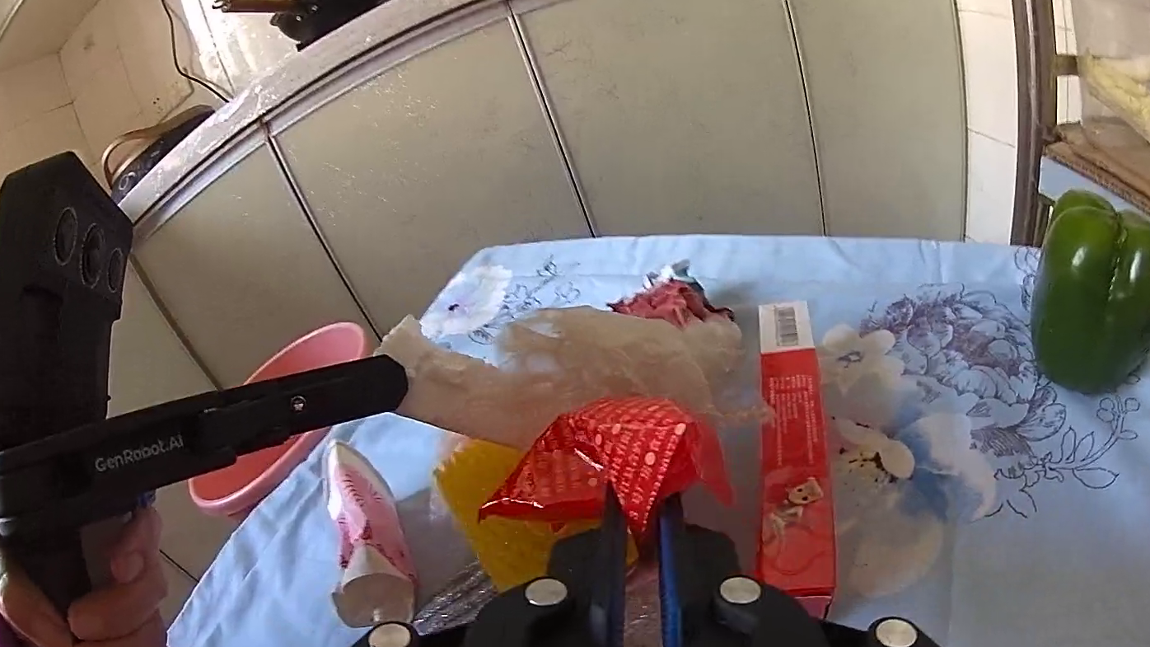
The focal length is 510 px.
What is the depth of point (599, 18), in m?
0.573
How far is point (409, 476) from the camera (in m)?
0.262
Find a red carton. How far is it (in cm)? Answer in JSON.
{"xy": [792, 438], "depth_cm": 16.8}
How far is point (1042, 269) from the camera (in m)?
0.176
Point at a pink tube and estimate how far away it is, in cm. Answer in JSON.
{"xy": [364, 532], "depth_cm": 18.3}
